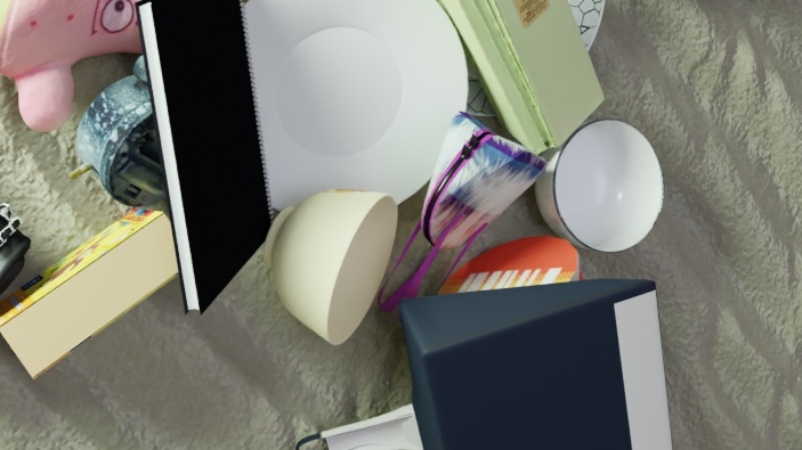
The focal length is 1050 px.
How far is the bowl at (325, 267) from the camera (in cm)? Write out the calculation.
Edges: (336, 189), (336, 345)
True size: about 11.8 cm
Size in pixels = 345 - 189 = 156 px
Distance from the camera = focal length * true size / size in pixels = 1050 * 11.8 / 156 = 79.4 cm
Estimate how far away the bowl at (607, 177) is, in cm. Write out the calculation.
Edges: (602, 119), (603, 252)
True size: about 11.6 cm
Size in pixels = sqrt((603 - 602)^2 + (252 - 119)^2) = 133 px
Distance from the camera = focal length * true size / size in pixels = 1050 * 11.6 / 133 = 91.6 cm
